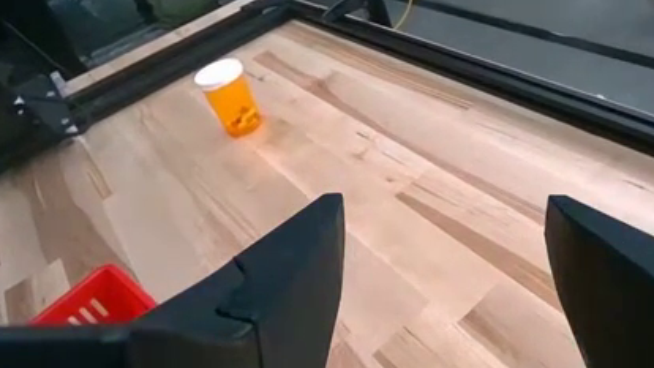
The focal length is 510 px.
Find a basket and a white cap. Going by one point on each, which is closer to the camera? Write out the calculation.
Basket: at (108, 299), depth ~ 31.3 cm
White cap: at (225, 70), depth ~ 49.4 cm
Compare the depths: 31.3 < 49.4
Closer to the camera: basket
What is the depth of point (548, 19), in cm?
243.0
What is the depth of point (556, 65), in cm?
209.3
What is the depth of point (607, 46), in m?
2.13
